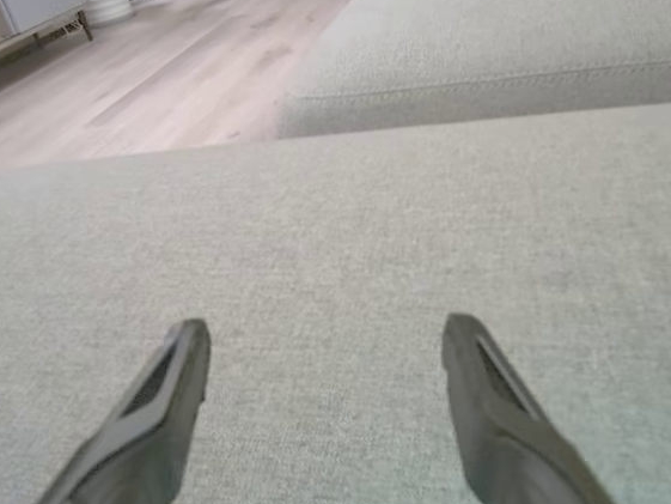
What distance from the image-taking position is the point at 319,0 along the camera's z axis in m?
2.600

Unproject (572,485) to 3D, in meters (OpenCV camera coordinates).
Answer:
(0.028, 0.028, 0.069)

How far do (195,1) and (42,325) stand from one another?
3314 mm

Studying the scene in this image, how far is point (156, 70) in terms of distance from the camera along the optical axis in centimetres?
215.7

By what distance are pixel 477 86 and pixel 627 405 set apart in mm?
410

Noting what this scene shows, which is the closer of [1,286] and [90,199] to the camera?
[1,286]

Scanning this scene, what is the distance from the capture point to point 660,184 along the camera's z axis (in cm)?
23.4

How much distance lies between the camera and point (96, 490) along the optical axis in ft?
0.234

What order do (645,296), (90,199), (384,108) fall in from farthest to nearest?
(384,108) → (90,199) → (645,296)

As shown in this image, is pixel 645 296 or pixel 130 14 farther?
pixel 130 14

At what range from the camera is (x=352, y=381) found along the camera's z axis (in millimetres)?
174

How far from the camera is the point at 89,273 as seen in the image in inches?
10.24

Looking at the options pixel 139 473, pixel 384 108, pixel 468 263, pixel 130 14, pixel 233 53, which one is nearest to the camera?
pixel 139 473

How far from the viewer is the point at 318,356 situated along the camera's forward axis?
0.612 ft

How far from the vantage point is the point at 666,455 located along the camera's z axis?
0.137m

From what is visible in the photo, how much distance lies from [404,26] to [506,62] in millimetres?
130

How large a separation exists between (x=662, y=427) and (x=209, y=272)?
167mm

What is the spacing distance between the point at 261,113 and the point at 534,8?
1085mm

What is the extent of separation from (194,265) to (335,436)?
0.116m

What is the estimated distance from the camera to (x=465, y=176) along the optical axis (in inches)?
10.68

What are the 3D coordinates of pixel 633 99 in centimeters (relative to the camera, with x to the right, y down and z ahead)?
(23.7, -12.1, 48.2)

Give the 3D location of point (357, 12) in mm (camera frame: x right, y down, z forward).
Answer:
(25, -279, 708)
